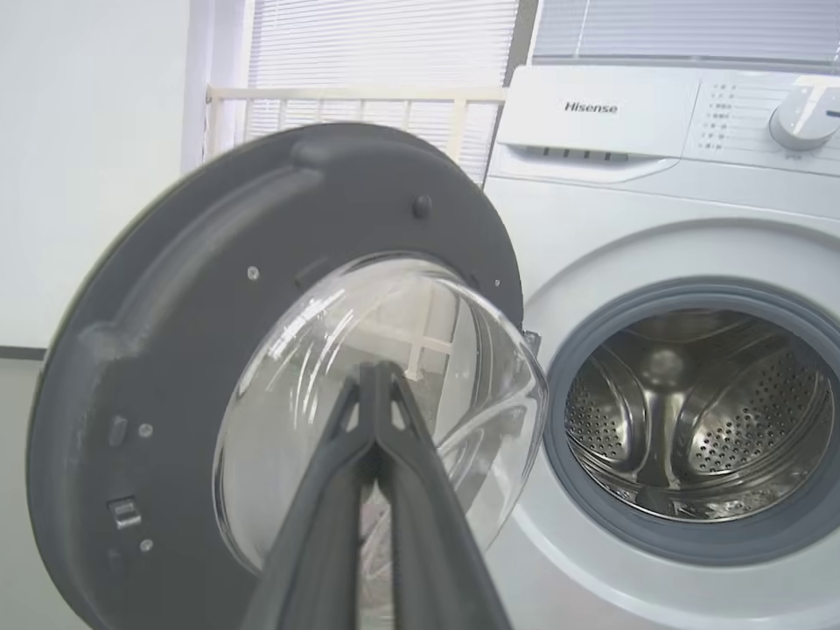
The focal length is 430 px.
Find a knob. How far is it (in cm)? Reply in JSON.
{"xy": [807, 119], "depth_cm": 38.2}
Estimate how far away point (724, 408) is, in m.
0.653
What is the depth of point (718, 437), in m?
0.660
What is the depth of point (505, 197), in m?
0.513
